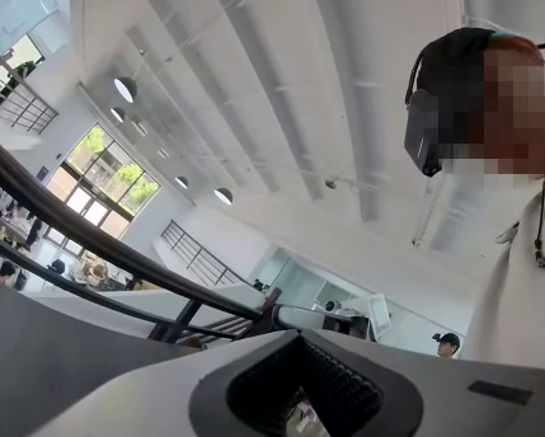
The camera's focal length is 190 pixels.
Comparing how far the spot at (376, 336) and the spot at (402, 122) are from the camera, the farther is the spot at (402, 122).
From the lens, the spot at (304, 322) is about 241 mm away.
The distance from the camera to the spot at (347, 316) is 268 mm.
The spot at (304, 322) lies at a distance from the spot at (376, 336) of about 145 mm.
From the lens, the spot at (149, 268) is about 684 mm away.
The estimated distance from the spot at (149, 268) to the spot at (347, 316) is 732 mm.
